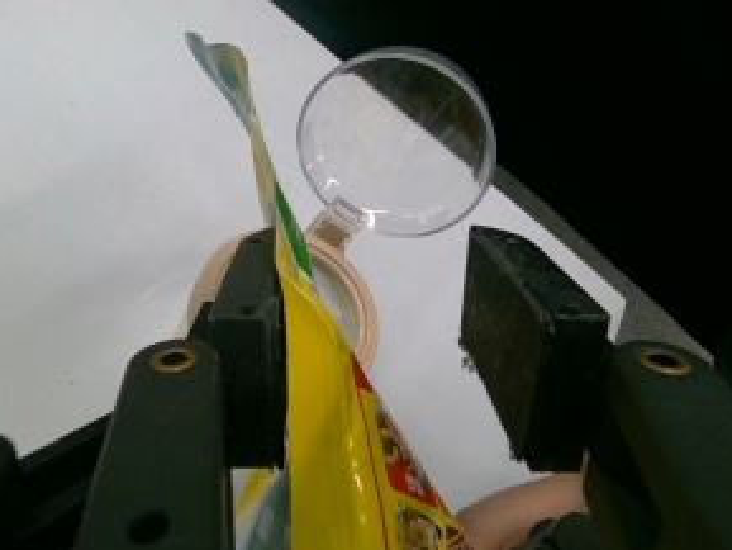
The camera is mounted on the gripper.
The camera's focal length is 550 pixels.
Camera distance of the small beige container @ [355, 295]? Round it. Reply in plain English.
The distance between the lens and the small beige container @ [355, 295] is 25 cm.
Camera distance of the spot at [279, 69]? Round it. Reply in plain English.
The distance between the lens and the spot at [279, 69] is 44 cm.
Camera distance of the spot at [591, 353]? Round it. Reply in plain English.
The distance between the lens and the spot at [591, 353] is 8 cm.
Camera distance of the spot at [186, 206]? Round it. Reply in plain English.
The distance between the lens and the spot at [186, 206] is 33 cm.
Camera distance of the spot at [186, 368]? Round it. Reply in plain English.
The distance between the lens and the spot at [186, 368] is 7 cm.
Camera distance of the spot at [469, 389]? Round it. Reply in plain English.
The distance between the lens and the spot at [469, 389] is 37 cm.
